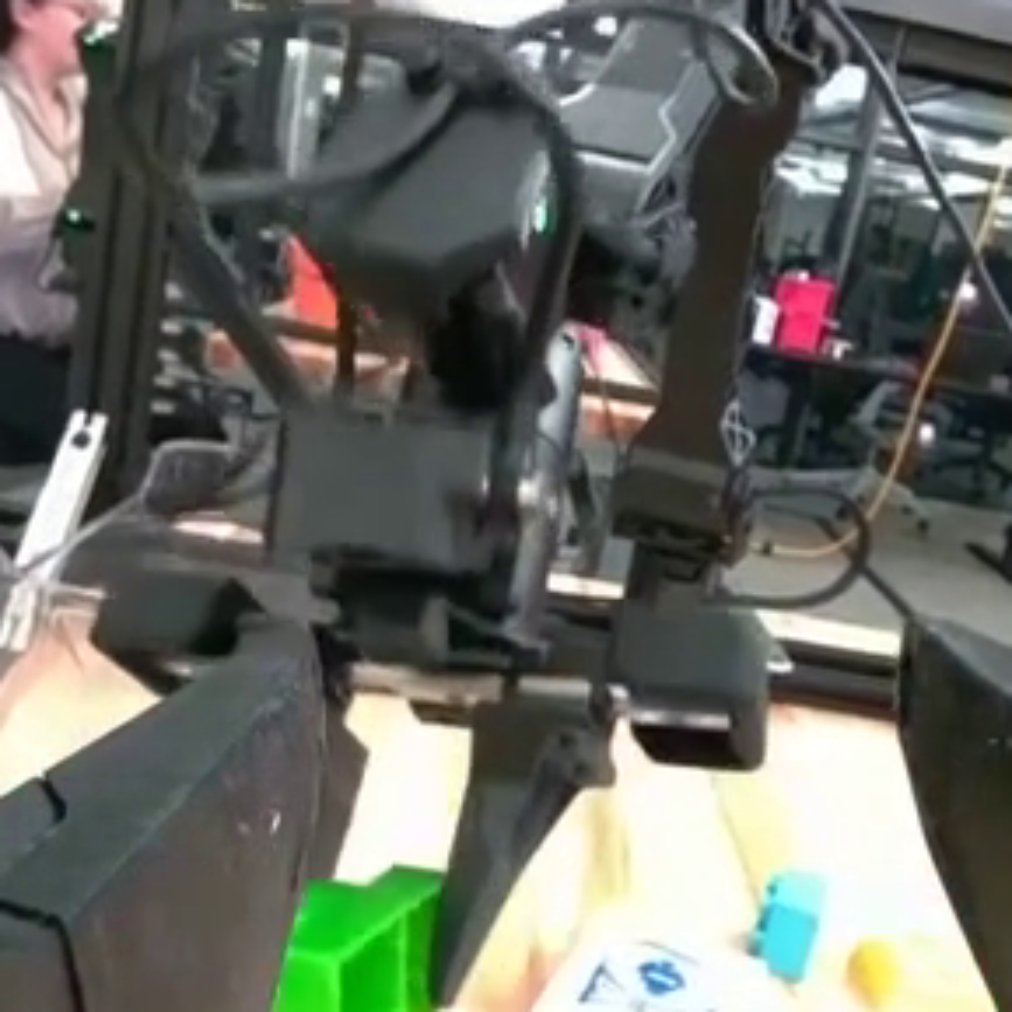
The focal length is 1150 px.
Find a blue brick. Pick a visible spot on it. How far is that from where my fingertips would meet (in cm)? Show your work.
Where the fingertips would meet: pixel (637, 685), depth ~ 10.9 cm
Blue brick: pixel (786, 936), depth ~ 45.5 cm
Forward = object depth - fingertip depth = 45.5 - 10.9 = 34.6 cm
Right of the fingertips ~ 9.3 cm
Down from the fingertips ~ 16.0 cm
Distance = sqrt(forward**2 + right**2 + down**2) = sqrt(34.6**2 + 9.3**2 + 16.0**2) = 39.2 cm
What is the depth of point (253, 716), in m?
0.09
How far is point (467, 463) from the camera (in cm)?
26.3
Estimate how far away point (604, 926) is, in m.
0.44
